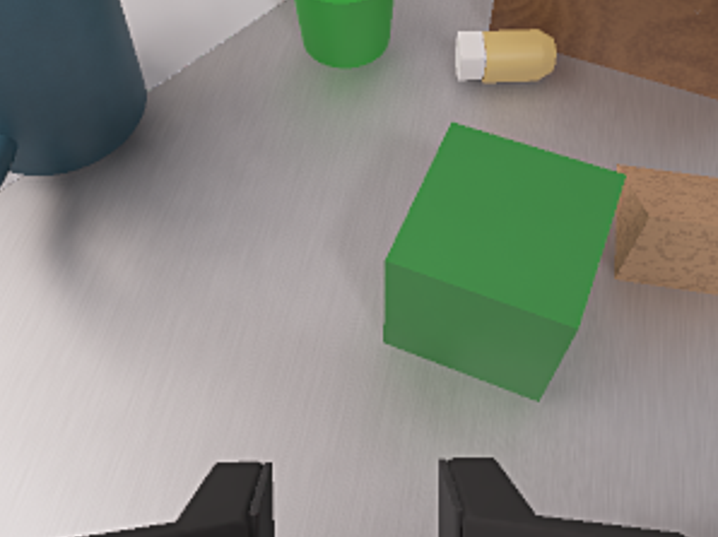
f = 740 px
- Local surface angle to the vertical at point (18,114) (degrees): 3
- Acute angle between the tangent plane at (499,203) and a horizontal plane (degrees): 0
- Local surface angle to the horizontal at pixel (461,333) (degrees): 90
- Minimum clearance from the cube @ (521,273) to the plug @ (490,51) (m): 0.065
